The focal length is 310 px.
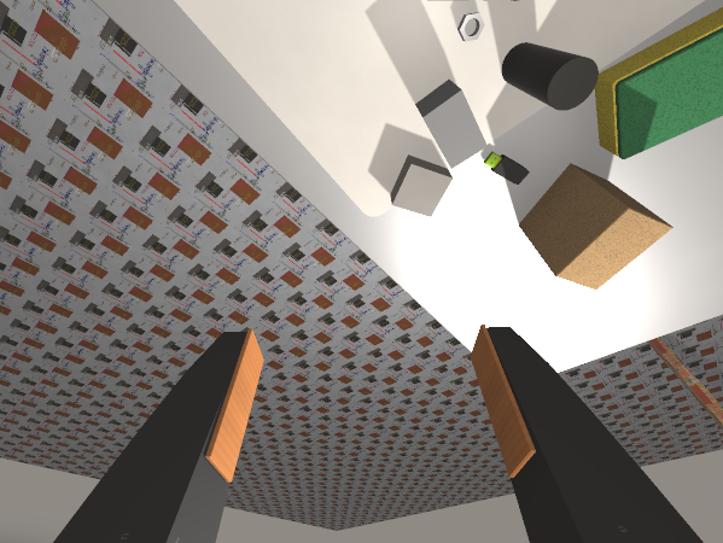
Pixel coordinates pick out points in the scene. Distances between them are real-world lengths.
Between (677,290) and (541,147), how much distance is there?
333 mm

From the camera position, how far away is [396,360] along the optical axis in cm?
186.5

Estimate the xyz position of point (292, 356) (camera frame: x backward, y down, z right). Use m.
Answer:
(-1.823, 0.496, -0.396)

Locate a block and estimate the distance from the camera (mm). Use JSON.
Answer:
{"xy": [452, 123], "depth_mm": 249}

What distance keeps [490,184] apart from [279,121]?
22.0 cm

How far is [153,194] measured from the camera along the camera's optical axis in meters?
1.14

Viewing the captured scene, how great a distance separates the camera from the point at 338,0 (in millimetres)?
230

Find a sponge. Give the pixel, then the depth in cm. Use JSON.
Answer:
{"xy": [675, 83], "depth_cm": 23.9}

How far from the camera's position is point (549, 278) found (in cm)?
42.0

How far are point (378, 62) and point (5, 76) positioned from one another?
1.27 m

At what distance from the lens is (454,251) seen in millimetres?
388

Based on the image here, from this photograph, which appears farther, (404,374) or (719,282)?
(404,374)

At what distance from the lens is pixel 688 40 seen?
23.0 cm

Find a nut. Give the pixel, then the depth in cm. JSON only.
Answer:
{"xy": [477, 30], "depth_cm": 23.8}

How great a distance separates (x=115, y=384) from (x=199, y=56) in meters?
2.42

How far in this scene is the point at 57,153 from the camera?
1.03 metres

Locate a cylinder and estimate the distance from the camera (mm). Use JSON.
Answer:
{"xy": [551, 75], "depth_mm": 196}

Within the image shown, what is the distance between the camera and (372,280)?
1437 millimetres

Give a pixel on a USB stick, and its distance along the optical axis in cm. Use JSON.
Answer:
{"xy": [506, 168], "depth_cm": 31.0}

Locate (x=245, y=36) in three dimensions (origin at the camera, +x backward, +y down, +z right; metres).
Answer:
(-0.243, -0.183, -0.090)

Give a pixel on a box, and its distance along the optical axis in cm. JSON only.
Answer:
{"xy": [589, 228], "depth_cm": 27.5}

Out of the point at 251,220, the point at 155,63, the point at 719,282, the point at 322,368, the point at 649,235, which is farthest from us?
the point at 322,368
